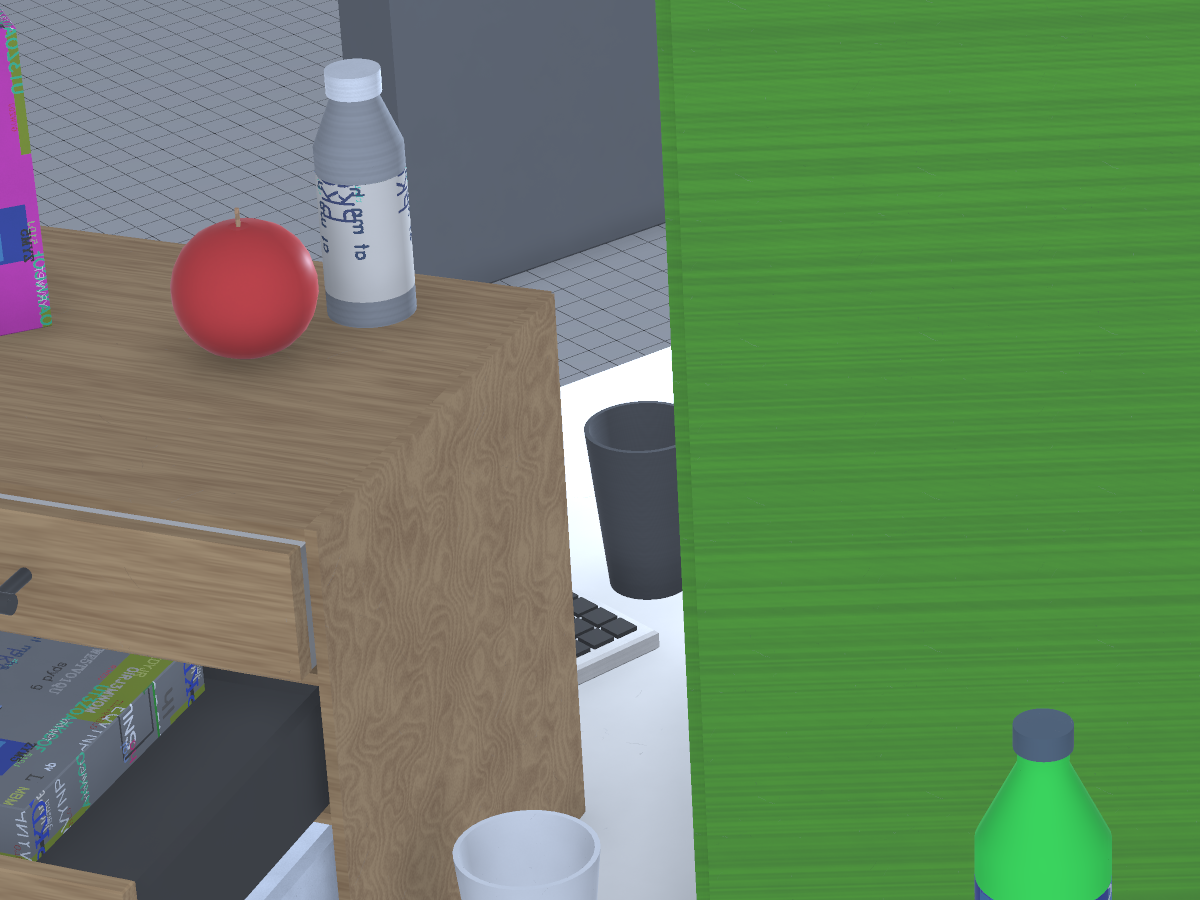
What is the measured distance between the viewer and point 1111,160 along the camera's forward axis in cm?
191.8

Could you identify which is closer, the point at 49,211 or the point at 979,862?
the point at 979,862

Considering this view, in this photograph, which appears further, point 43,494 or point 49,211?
point 49,211

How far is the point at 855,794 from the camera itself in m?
2.084

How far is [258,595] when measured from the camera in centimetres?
192.4

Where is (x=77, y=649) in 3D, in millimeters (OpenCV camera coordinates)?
(-276, 105, 2075)

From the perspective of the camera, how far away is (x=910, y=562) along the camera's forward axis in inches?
79.54

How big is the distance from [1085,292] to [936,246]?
0.078m

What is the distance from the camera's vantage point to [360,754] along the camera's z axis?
1.990 meters

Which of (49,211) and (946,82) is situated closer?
(946,82)

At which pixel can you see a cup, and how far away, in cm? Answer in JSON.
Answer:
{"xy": [637, 496], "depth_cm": 247.6}

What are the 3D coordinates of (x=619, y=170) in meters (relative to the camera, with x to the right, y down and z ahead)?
(0.023, -0.329, 4.633)

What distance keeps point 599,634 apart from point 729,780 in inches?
14.78

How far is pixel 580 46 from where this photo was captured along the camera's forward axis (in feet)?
14.876

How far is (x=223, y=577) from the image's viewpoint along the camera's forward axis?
192.8 cm

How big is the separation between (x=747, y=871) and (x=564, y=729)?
18.2cm

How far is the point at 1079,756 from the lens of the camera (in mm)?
2069

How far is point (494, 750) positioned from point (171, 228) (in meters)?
2.694
